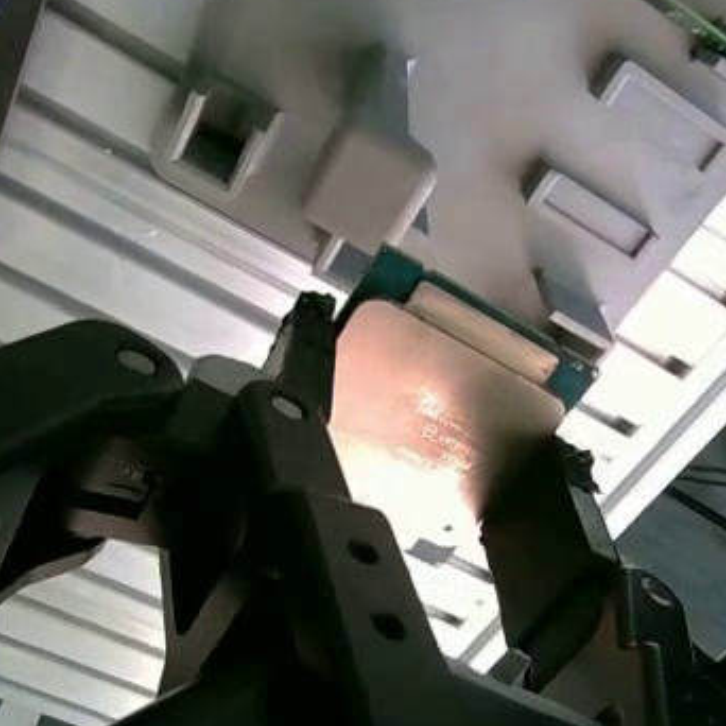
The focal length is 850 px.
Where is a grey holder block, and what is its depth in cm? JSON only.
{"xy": [372, 185], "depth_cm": 21.8}
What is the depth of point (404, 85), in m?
0.278
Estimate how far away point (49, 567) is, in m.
0.102
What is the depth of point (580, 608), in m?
0.126
